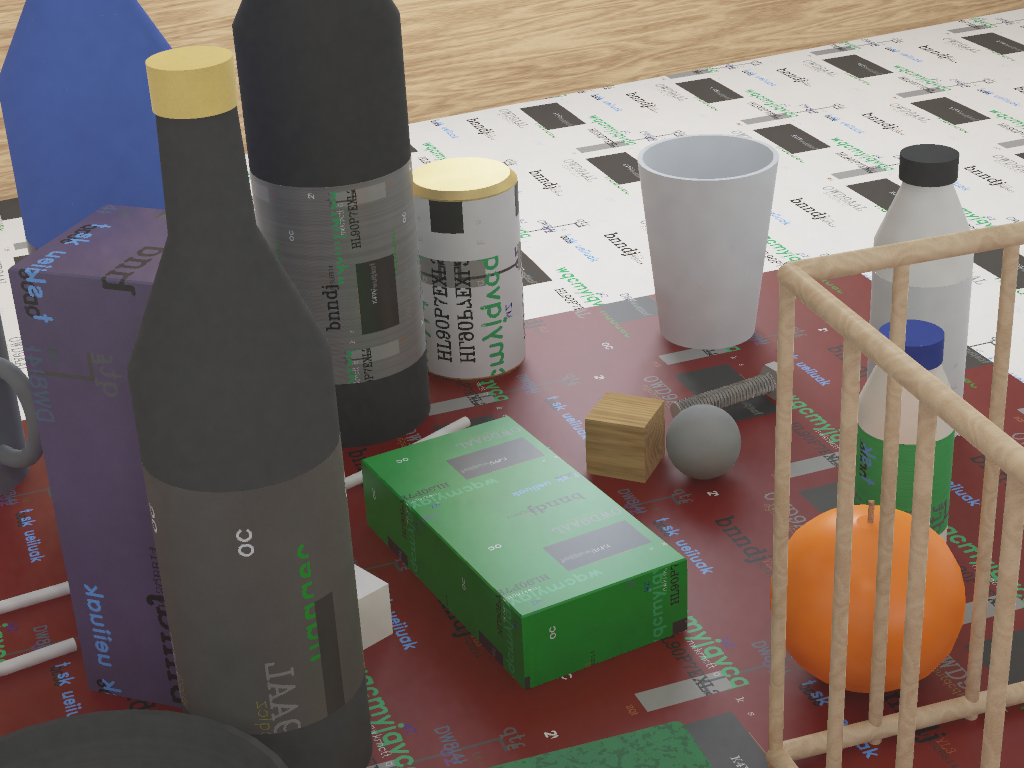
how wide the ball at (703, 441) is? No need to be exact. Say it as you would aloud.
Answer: Thirty-nine millimetres
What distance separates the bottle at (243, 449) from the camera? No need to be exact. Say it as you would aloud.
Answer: Six hundred twenty-one millimetres
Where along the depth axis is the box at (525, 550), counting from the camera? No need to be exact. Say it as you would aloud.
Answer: Seven hundred ninety millimetres
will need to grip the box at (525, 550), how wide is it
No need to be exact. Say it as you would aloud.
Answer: Ninety-four millimetres
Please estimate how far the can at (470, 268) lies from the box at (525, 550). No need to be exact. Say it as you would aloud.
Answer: Two hundred fifty-four millimetres
